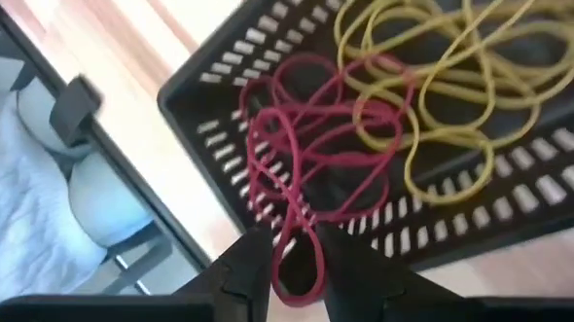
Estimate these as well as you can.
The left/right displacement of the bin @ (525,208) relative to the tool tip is 7.3 cm to the right.
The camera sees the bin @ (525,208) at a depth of 10.1 cm.
